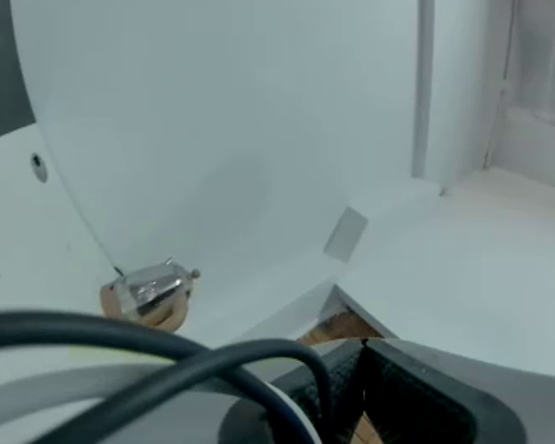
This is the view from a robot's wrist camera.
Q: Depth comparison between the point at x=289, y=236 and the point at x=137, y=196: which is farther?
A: the point at x=289, y=236
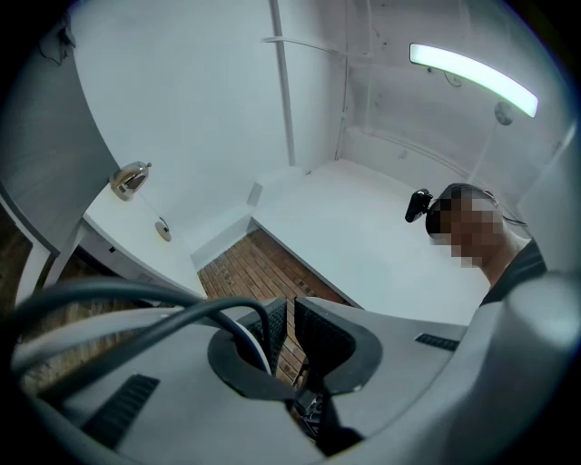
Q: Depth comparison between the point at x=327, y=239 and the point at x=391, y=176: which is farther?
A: the point at x=391, y=176
